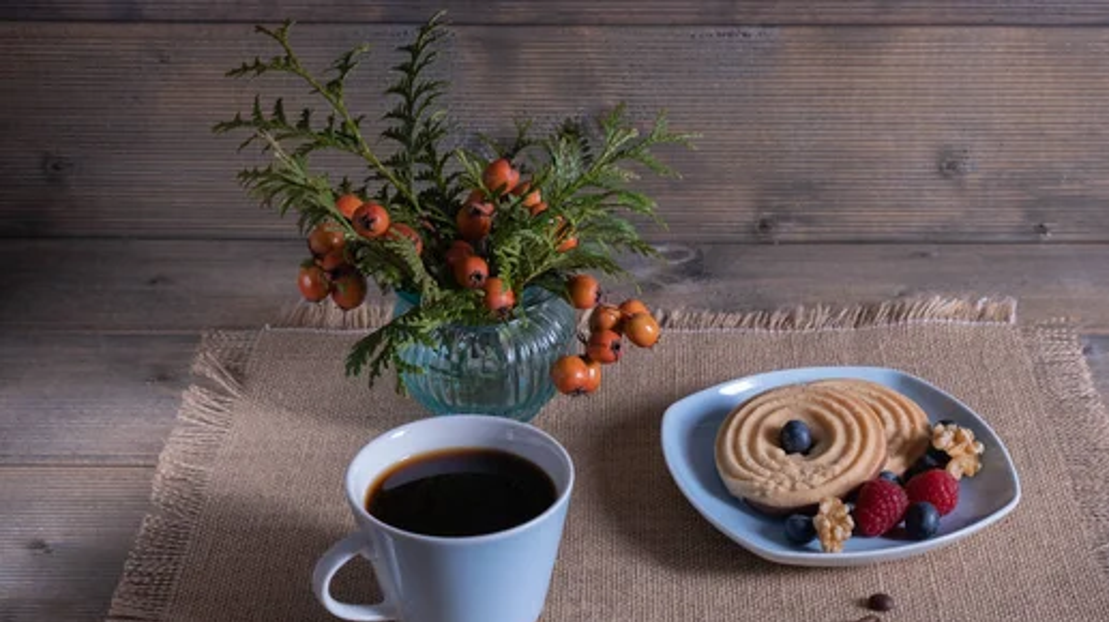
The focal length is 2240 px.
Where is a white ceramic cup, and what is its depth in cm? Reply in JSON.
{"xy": [451, 565], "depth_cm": 79.5}
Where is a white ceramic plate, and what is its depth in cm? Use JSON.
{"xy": [769, 530], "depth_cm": 87.7}
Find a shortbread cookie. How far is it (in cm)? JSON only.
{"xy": [799, 470], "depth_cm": 88.0}
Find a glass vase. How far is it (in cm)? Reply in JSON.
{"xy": [492, 359], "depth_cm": 92.4}
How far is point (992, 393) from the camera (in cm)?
97.4
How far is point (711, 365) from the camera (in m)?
0.994
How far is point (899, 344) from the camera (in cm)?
100.8
